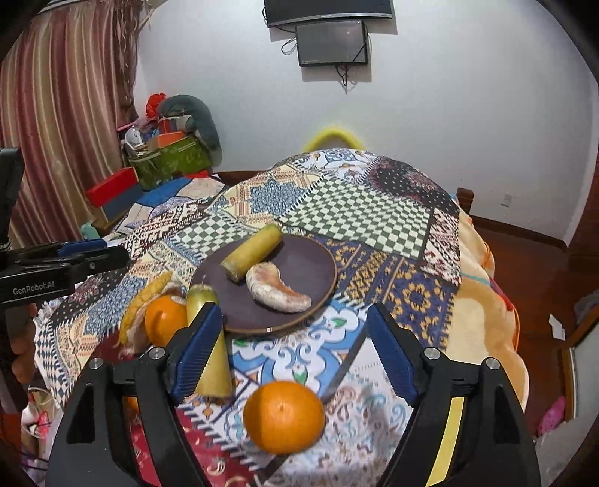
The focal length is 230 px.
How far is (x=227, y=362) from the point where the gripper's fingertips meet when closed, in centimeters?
11.0

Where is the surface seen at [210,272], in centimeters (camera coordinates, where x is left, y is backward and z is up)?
(11.8, -31.8, -3.5)

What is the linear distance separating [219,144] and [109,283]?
150.3 cm

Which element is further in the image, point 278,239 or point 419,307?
point 278,239

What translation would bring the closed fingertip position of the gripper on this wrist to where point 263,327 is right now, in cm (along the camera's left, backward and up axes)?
(3.0, -9.7, -4.4)

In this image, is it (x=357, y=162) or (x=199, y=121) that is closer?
(x=357, y=162)

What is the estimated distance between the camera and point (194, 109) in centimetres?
132.0

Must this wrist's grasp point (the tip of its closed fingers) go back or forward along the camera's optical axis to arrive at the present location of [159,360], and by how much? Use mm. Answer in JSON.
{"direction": "back", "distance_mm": 63}

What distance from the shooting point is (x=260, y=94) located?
4.139ft

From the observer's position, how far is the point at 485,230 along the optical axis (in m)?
1.219

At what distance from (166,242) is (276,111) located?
128.4 centimetres

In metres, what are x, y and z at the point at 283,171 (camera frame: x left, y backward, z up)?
(0.021, -0.558, 0.193)

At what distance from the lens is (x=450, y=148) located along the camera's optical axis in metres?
1.053

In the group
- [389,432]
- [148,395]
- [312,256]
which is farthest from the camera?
[312,256]

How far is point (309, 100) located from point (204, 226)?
1.192m

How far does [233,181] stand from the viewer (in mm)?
1005

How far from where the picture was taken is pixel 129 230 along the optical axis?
714 millimetres

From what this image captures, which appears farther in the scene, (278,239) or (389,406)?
(278,239)

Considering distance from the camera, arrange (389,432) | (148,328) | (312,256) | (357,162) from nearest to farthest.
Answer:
(389,432)
(148,328)
(312,256)
(357,162)

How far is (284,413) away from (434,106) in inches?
57.56

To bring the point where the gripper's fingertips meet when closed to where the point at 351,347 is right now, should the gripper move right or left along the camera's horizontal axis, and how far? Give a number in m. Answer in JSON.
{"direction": "right", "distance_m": 0.058}

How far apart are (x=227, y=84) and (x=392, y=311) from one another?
168.2 cm

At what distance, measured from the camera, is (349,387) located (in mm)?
177

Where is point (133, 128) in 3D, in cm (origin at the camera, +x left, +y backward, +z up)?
(130.0, -138.0, 98.3)

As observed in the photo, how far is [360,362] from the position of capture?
0.195 metres

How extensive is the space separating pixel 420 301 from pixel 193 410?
0.923 ft

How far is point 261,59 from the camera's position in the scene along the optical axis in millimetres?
1098
